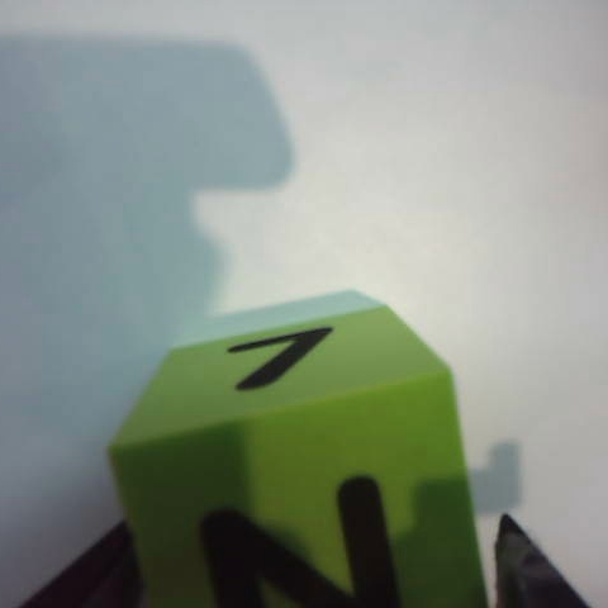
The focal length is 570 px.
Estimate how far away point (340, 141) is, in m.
0.125
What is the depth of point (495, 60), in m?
0.127
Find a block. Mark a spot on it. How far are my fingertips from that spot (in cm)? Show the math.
Where the fingertips would meet: pixel (320, 536), depth ≈ 9.5 cm
Block: pixel (288, 461), depth ≈ 8.3 cm
Ahead = object depth - fingertip depth = 8.3 - 9.5 = -1.2 cm
Right of the fingertips ≈ -0.4 cm
Down from the fingertips ≈ -1.5 cm
Straight-line distance = √(ahead² + right² + down²) = √((-1.2)² + (-0.4)² + (-1.5)²) = 2.0 cm
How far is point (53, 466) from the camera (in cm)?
12.7
